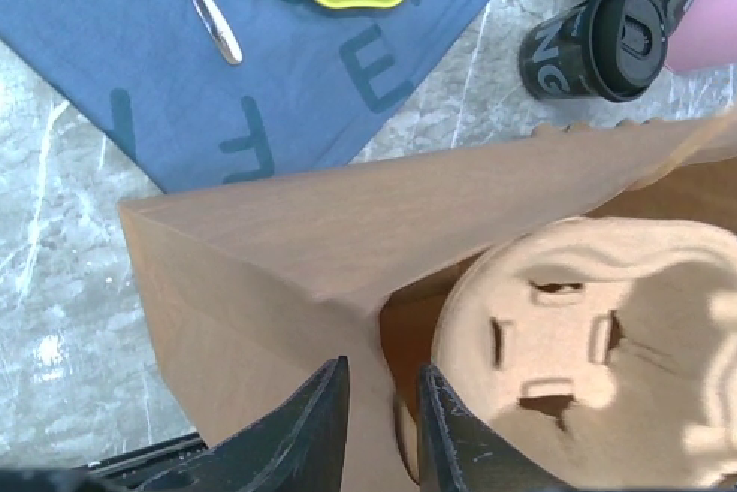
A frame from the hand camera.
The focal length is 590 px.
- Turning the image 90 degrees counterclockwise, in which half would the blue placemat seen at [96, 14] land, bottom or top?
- Bottom
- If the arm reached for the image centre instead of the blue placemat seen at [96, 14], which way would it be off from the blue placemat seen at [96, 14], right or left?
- Right
